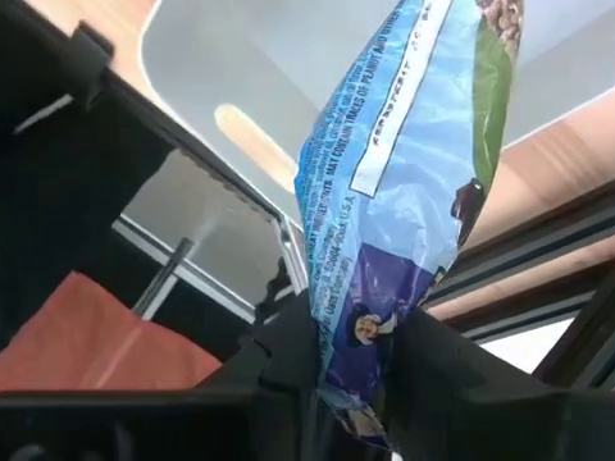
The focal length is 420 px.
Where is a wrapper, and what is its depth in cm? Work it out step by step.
Pixel: (402, 146)
Edges: (300, 163), (467, 231)
Size in pixels = √((467 − 300)² + (231 − 163)²) = 180 px
Actual size ≈ 3.8 cm
Depth = focal length × actual size / size in pixels = 420 × 3.8 / 180 = 8.9 cm
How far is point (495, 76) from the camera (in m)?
0.08
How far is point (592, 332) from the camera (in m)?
0.19
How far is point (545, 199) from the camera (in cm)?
24.5
